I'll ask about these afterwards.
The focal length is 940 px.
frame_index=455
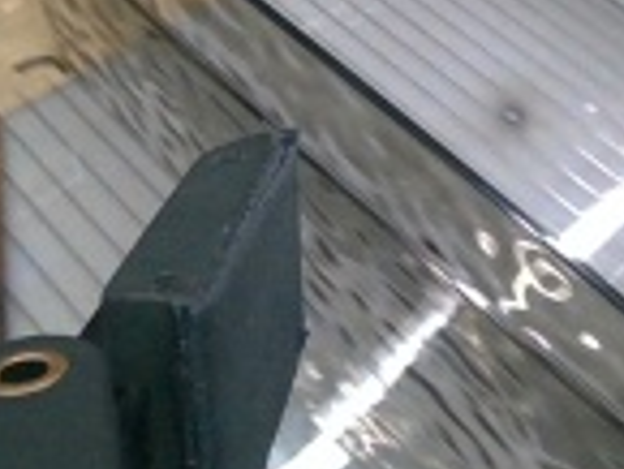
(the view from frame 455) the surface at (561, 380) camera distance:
182mm.
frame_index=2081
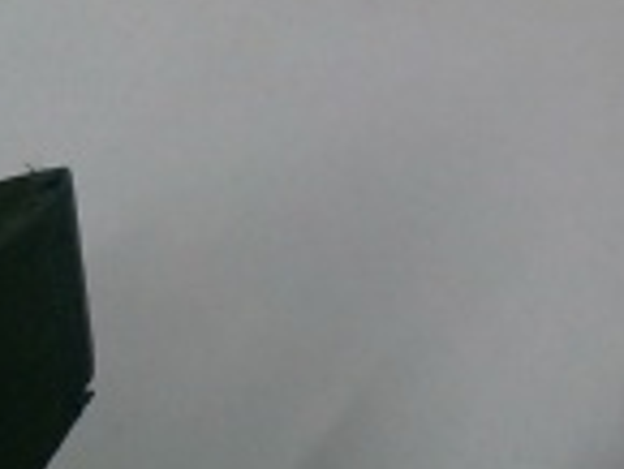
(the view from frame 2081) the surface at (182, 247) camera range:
159mm.
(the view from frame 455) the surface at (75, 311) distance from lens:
279mm.
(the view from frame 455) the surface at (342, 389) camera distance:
263mm.
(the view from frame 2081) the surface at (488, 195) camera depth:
165mm.
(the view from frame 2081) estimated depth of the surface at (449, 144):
171mm.
